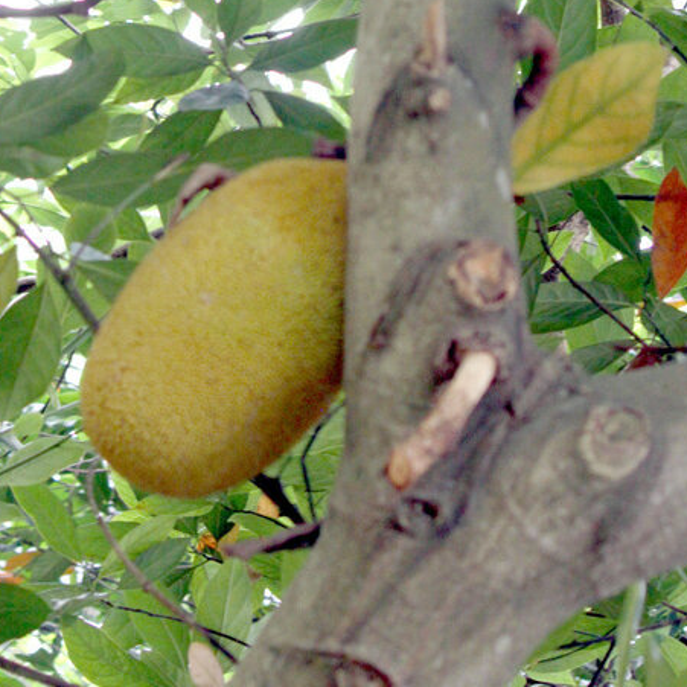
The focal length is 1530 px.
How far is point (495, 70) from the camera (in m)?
1.170
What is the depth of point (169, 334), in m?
1.214
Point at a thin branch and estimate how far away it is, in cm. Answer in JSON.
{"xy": [143, 576], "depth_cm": 136.1}
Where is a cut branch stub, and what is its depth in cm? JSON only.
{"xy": [444, 421], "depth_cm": 102.6}
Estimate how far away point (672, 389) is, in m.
1.060
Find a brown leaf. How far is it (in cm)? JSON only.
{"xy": [672, 232], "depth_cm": 158.8}
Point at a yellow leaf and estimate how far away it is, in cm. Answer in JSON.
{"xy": [588, 118], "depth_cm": 122.2}
